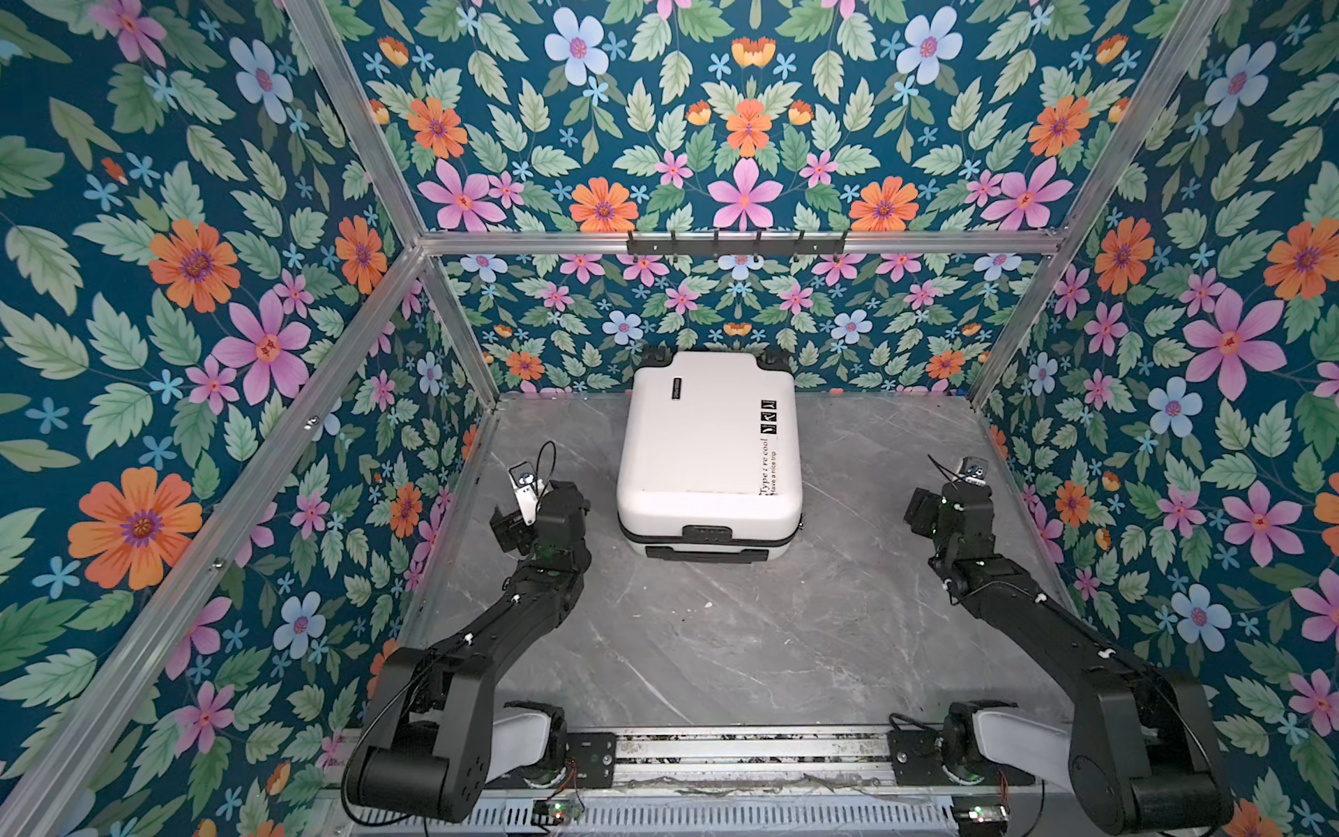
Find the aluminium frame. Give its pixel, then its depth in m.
(229, 510), 0.574 m
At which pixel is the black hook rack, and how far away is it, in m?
(672, 246), 0.933 m
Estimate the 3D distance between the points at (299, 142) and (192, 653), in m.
0.659
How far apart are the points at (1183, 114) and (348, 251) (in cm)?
125.4
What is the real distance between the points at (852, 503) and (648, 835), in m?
0.650
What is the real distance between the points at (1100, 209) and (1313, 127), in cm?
30.8
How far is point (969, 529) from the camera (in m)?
0.665
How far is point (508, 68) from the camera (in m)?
0.747
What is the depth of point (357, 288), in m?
0.813
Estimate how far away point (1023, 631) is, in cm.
55.2
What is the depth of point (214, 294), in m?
0.585
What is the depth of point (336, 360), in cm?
73.2
